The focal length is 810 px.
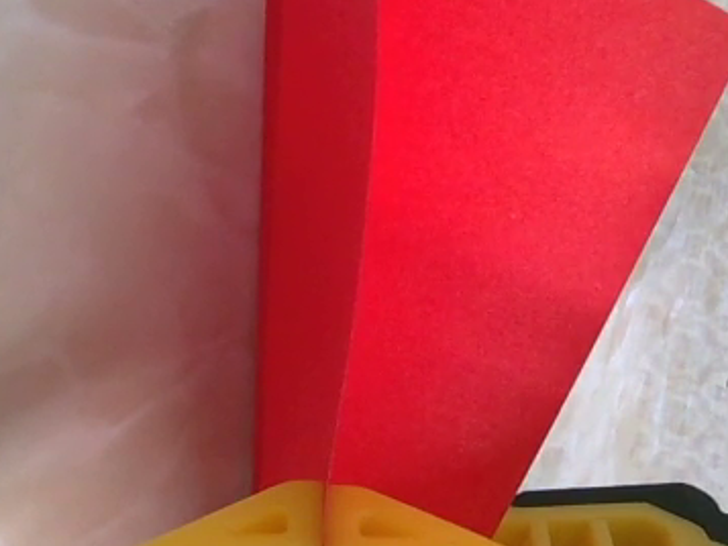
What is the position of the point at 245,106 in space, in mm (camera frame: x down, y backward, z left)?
(-27, -126, 19)

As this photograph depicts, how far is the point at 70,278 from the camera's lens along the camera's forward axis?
0.104m

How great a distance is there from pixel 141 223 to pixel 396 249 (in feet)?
0.123

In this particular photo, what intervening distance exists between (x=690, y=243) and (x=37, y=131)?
33.0 cm

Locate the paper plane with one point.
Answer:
[476, 206]

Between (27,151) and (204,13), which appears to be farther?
(204,13)

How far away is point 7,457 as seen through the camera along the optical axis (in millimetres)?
101

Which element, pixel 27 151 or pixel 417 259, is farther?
pixel 417 259

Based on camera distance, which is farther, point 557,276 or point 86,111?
point 557,276

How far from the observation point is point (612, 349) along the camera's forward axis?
0.296 m

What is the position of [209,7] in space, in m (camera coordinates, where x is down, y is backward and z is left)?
(-0.040, -0.117, 0.023)

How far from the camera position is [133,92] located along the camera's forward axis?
108 millimetres

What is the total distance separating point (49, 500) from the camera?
10.7cm

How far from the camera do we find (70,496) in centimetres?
11.0

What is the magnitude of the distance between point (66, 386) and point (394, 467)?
0.172 ft

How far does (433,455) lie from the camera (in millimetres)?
130

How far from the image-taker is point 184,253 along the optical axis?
121 millimetres

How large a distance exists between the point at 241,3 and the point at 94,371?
6.0 cm
